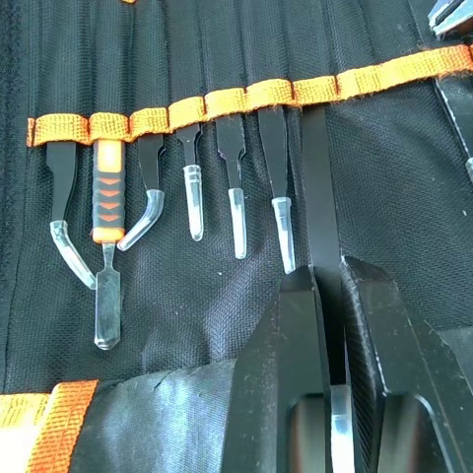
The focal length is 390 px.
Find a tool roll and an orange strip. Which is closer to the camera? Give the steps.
Tool roll: at (107, 69), depth ≈ 14.3 cm
Orange strip: at (70, 398), depth ≈ 10.9 cm
Comparison: 10.9 < 14.3
Answer: orange strip
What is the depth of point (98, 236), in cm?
12.4
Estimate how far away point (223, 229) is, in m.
0.123
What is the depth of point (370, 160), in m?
0.125
